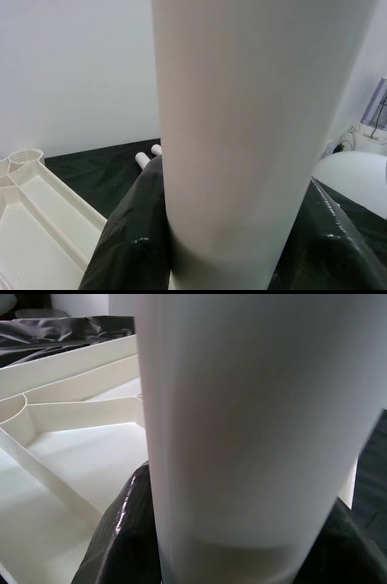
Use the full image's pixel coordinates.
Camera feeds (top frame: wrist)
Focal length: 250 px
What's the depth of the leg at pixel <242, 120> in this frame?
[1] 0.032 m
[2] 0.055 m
[2] 0.055 m

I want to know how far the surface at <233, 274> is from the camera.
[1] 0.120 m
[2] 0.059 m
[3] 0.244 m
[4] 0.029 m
[2] 0.059 m

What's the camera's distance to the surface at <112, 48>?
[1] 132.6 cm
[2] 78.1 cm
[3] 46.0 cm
[3] 46.0 cm

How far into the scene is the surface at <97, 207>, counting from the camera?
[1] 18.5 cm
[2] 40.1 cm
[2] 40.1 cm

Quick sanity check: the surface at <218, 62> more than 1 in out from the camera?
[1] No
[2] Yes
[2] Yes

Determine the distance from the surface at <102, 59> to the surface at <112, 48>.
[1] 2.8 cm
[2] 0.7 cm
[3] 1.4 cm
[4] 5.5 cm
[1] 2.8 cm

